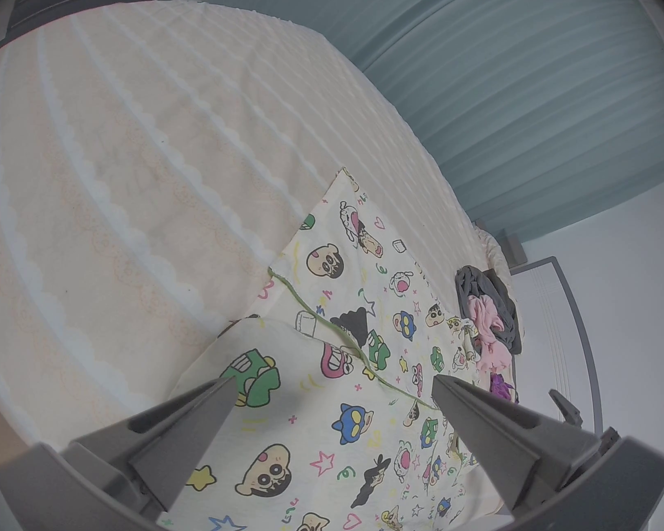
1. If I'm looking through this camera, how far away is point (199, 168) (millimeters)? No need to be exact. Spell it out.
one hundred seventy-four millimetres
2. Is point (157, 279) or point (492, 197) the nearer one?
point (157, 279)
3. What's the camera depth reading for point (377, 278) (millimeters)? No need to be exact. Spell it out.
two hundred eighty-four millimetres
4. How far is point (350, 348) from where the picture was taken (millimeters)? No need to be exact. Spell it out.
two hundred eight millimetres
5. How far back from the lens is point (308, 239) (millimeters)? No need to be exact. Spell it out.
two hundred twenty-three millimetres
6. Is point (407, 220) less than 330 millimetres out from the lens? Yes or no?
no
